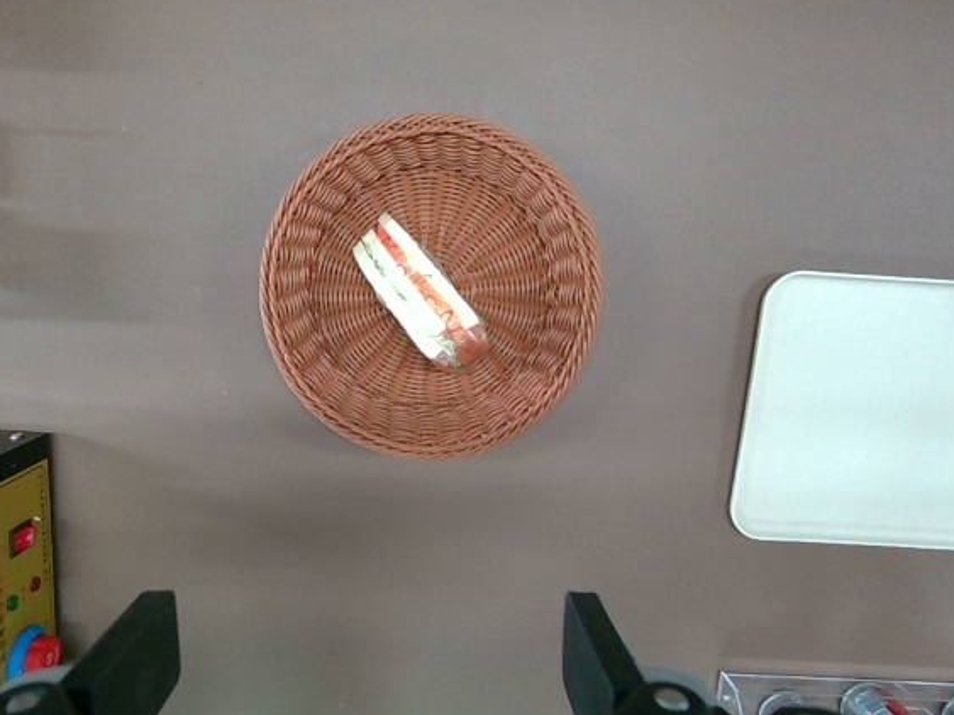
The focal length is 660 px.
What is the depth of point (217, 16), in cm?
57.1
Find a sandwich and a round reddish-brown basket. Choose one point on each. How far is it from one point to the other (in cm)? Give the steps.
Sandwich: at (415, 293), depth ≈ 52.2 cm
Round reddish-brown basket: at (317, 366), depth ≈ 60.0 cm
Offset across the image ≈ 10.6 cm
Depth offset = 60.0 - 52.2 = 7.8 cm
Straight-line distance = √(offset across the image² + depth offset²) = √(10.6² + 7.8²) = 13.2 cm
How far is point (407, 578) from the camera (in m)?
0.67
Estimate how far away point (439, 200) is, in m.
0.59
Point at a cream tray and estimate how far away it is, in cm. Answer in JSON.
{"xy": [851, 409], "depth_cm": 63.7}
